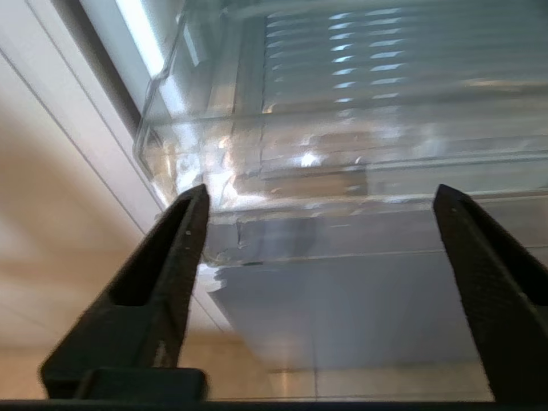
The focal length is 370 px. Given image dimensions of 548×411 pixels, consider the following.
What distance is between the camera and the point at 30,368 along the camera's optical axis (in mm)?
1131

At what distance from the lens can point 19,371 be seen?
1134mm

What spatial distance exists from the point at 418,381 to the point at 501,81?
849mm

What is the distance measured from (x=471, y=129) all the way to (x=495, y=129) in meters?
0.026

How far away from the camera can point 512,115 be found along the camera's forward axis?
367mm

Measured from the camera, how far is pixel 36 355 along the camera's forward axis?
1159 millimetres

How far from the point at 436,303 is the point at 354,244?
0.822 ft

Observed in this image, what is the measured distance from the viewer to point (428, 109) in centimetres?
36.7

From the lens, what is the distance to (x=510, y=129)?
1.207ft

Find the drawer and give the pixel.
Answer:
(326,137)

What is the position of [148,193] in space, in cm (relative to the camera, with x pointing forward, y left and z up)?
(51.1, 17.1, 1.7)

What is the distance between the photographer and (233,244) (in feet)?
1.421

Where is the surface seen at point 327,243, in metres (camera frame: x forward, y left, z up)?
(0.427, -0.064, -0.044)

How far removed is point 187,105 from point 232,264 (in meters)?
0.204

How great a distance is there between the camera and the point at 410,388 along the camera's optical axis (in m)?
0.956
